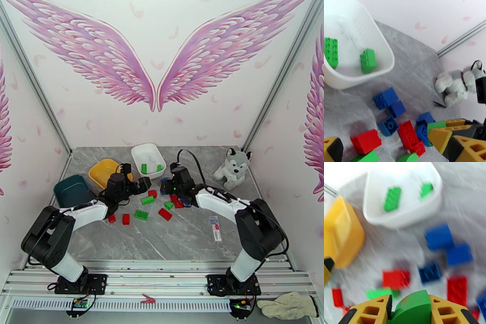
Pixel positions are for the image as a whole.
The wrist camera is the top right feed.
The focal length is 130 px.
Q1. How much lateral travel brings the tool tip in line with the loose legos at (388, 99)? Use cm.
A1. 1.6 cm to the left

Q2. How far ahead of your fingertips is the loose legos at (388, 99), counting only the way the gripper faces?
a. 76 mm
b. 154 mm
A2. b.

